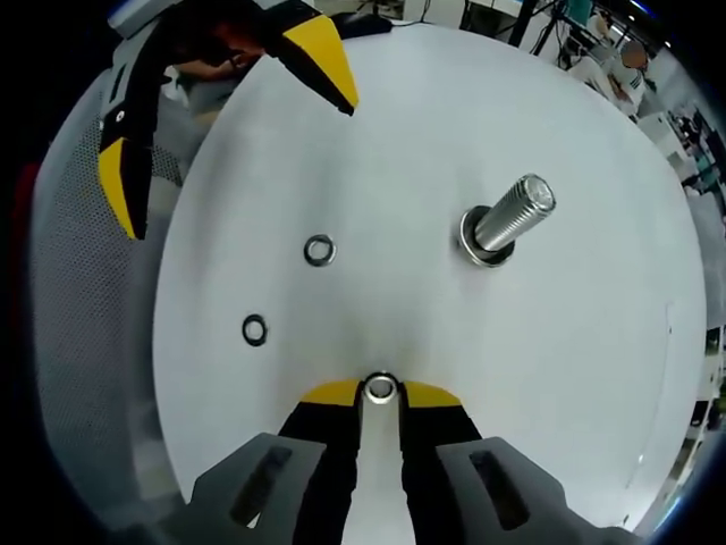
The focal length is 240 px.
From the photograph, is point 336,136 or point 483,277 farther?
point 336,136

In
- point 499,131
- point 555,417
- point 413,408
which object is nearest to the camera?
point 413,408

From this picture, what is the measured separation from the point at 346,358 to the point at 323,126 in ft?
0.541

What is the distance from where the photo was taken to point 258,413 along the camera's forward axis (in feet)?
0.390

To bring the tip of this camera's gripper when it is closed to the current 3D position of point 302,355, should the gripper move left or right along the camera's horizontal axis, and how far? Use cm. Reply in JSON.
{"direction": "left", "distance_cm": 4.3}

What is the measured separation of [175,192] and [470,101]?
11.29 inches

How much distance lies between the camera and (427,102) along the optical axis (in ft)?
0.532

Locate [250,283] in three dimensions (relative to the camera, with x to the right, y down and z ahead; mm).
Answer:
(-74, 3, 134)

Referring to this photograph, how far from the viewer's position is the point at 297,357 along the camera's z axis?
126 mm

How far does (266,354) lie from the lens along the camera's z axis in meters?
0.126

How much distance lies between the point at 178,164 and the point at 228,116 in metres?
0.069

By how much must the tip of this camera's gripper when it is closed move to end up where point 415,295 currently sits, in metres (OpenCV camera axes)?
(0.020, -0.052, 0.006)

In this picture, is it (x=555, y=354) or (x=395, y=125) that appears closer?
(x=555, y=354)

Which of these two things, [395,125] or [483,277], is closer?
[483,277]

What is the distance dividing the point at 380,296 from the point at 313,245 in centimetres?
4.9

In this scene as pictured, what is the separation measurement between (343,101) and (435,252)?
0.095 metres

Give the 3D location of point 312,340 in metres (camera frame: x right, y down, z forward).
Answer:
(-0.033, 0.035, 0.128)

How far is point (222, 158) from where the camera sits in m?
0.155

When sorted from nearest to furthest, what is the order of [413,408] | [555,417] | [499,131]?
[413,408]
[555,417]
[499,131]

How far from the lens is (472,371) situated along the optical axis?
0.123 m

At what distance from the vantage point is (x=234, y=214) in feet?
0.473

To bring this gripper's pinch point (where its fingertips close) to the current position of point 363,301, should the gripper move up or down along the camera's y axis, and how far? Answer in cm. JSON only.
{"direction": "up", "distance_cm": 4.9}

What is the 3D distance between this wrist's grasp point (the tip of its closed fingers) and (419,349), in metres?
0.032

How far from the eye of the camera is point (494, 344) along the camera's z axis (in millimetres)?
125

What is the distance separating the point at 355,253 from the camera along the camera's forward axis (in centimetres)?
13.7

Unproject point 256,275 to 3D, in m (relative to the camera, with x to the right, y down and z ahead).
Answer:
(-0.070, -0.001, 0.135)
